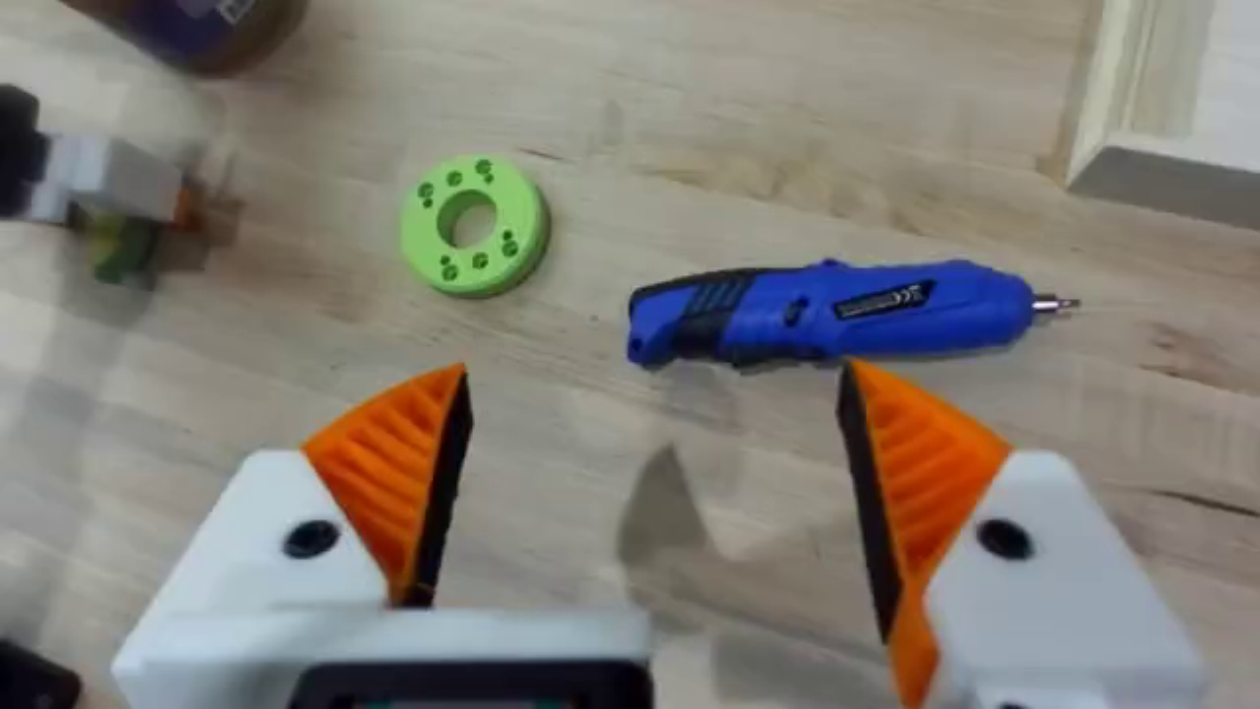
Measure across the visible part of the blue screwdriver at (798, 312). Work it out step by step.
Physical size ≈ 21.8 cm
Edges: (630, 323), (1059, 296)
Size in the image = √((1059 − 630)² + (323 − 296)²) = 430 px
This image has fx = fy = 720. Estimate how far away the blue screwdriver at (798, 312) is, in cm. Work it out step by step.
Depth = focal length × physical size / size in the image = 720 × 21.8 / 430 = 36.5 cm
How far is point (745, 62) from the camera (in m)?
0.447
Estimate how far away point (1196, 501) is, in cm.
34.9
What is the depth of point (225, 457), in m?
0.441
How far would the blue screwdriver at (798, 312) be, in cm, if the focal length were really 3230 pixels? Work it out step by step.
Depth = focal length × physical size / size in the image = 3230 × 21.8 / 430 = 163.8 cm
